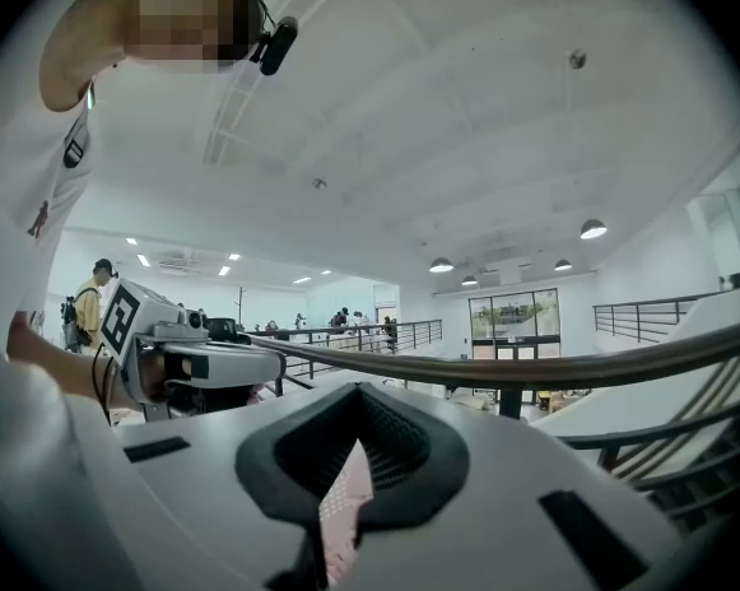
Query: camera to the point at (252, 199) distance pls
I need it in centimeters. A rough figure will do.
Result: Roughly 255 cm.
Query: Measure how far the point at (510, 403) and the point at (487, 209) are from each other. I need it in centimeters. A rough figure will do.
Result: Roughly 483 cm.
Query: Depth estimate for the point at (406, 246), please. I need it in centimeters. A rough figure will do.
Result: Roughly 578 cm.
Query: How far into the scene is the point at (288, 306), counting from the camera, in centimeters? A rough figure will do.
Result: Roughly 683 cm.
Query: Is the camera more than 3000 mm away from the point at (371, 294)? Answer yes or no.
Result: Yes.
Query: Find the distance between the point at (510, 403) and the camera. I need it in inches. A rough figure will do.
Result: Roughly 17 in.
